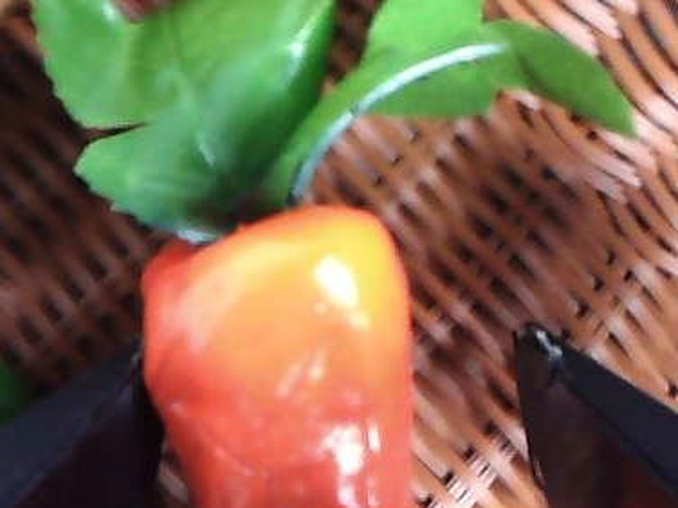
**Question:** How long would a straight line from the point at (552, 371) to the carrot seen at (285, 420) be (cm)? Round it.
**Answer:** About 3 cm

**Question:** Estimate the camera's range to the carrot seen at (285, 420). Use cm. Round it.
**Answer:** About 10 cm

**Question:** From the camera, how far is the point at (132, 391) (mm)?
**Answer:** About 99 mm

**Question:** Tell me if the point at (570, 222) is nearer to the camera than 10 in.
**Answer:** Yes

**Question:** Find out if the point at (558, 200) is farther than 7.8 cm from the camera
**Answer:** Yes

